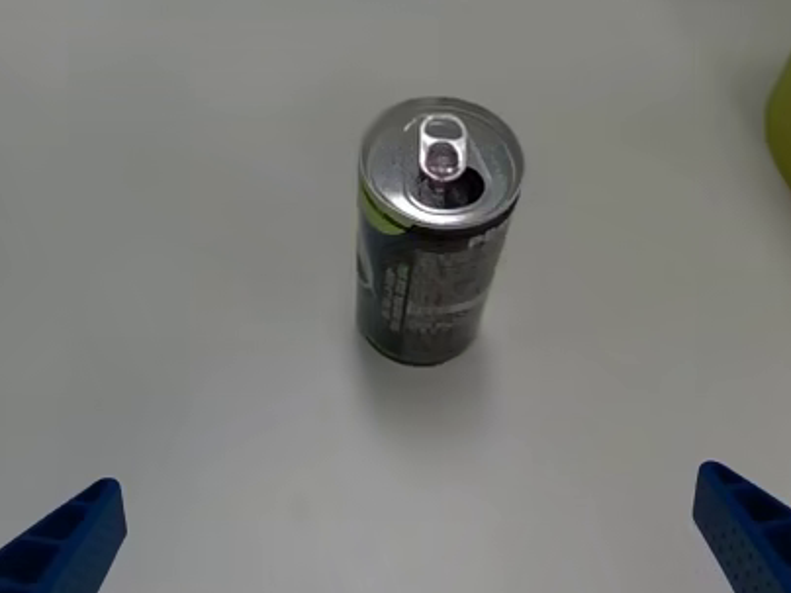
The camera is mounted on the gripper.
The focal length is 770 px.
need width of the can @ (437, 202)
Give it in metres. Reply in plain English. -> The can @ (437, 202) measures 0.047 metres across.
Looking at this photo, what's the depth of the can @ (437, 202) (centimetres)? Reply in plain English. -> From where the picture was taken, the can @ (437, 202) is about 23.1 centimetres away.
